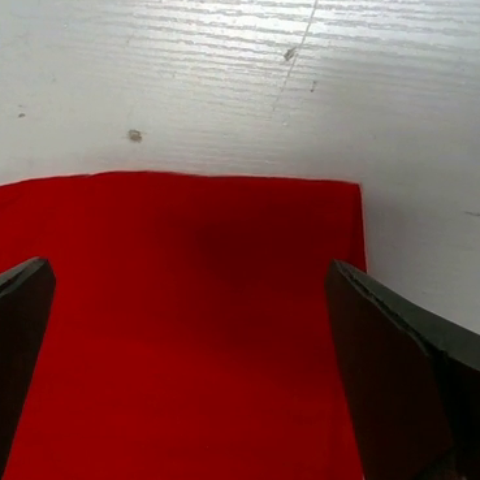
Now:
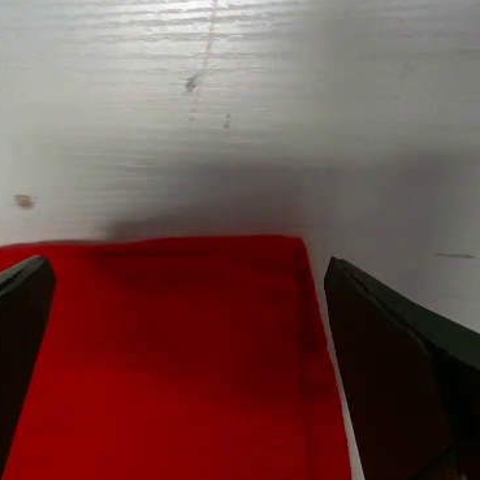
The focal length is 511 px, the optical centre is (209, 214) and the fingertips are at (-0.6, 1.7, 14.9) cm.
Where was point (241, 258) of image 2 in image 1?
[306, 197]
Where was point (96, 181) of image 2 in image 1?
[198, 125]
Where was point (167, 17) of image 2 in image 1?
[279, 0]
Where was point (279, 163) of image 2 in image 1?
[349, 123]
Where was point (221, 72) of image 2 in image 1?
[315, 47]
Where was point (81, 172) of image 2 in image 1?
[186, 116]
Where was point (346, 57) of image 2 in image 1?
[414, 46]
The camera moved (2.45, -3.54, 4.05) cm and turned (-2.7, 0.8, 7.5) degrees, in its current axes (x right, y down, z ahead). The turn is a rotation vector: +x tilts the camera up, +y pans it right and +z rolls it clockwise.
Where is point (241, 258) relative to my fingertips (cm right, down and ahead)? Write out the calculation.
Match in image 1: (306, 197)
Lens distortion: small
Corrected for the turn = (306, 197) rotated by (2.7, -0.8, -7.5) degrees = (294, 161)
Parallax in y = 161 - 258 = -97 px
Pixels from centre = 161 - 214 = -53 px
Depth = (focal length · move down - pixels from centre · move ahead) / parallax = (511 · (-3.54) - (-53) · 4.05) / (-97) = (-1808.94 - (-214.65)) / (-97) = -1594.29 / (-97) = 16.4 cm
Right of the camera = (x - centre x) · depth / focal length = (241 - 209) · 16.4 / 511 = 1.0 cm
Down from the camera = (y - centre y) · depth / focal length = (258 - 214) · 16.4 / 511 = 1.4 cm
Offset = (right, down, depth) - fingertips = (1.0, 1.4, 16.4) - (-0.6, 1.7, 14.9) = (1.6, -0.3, 1.5) cm
Between the fingers? maybe
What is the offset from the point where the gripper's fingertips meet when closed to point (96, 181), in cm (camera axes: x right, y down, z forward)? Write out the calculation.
Match in image 1: (198, 125)
Lens distortion: small
Corrected for the turn = (198, 125) rotated by (2.7, -0.8, -7.5) degrees = (178, 103)
Parallax in x = 178 - 96 = 82 px
Pixels from centre = 178 - 209 = -31 px
Depth = (focal length · move right - pixels from centre · move ahead) / parallax = (511 · 2.45 - (-31) · 4.05) / 82 = (1251.95 - (-125.55)) / 82 = 1377.5 / 82 = 16.8 cm
Right of the camera = (x - centre x) · depth / focal length = (96 - 209) · 16.8 / 511 = -3.7 cm
Down from the camera = (y - centre y) · depth / focal length = (181 - 214) · 16.8 / 511 = -1.1 cm
Offset = (right, down, depth) - fingertips = (-3.7, -1.1, 16.8) - (-0.6, 1.7, 14.9) = (-3.1, -2.8, 1.9) cm
Between the fingers? no
